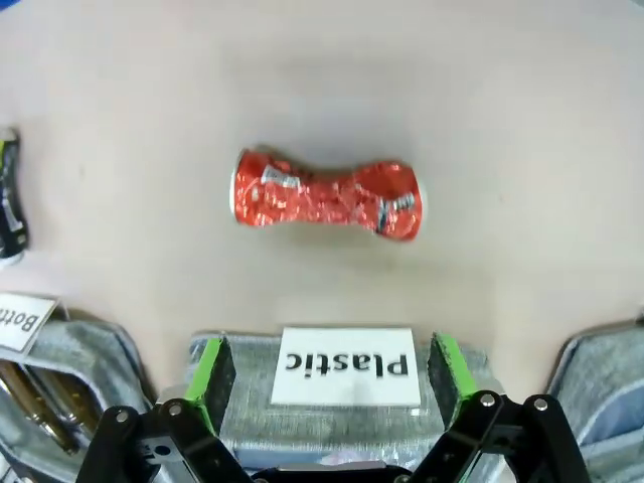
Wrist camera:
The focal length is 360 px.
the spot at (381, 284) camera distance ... 29.1 centimeters
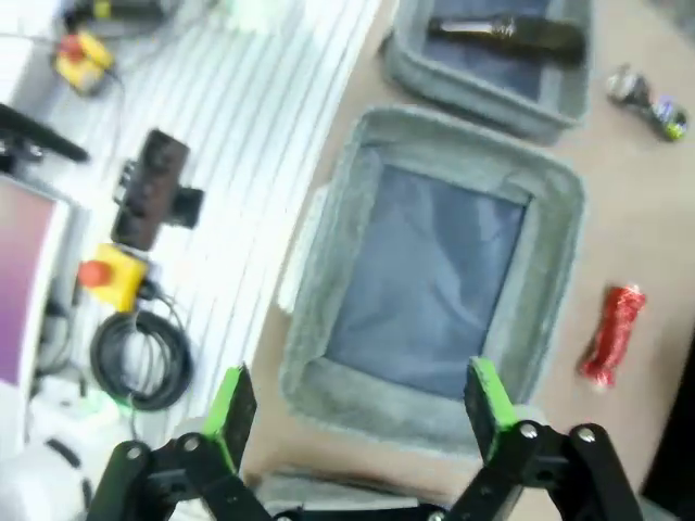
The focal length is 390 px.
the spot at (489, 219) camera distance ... 40.4 centimeters
